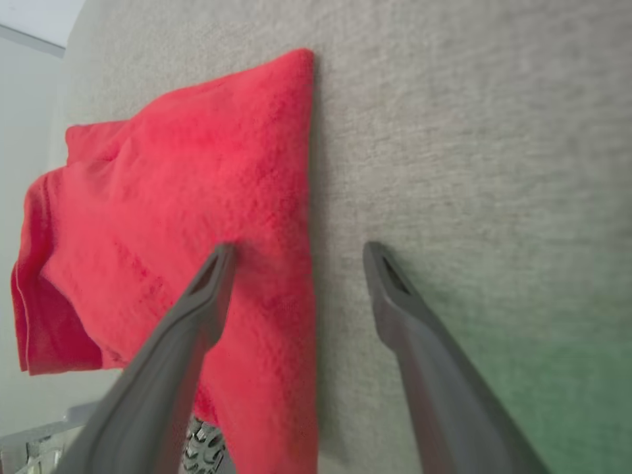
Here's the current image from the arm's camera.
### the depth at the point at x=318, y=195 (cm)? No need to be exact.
11

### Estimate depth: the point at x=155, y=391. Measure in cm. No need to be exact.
6

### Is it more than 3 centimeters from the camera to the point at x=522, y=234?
yep

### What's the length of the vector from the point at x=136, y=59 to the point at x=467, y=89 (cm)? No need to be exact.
22

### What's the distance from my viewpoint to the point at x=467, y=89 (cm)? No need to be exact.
8

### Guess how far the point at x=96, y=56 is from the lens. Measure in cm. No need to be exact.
28

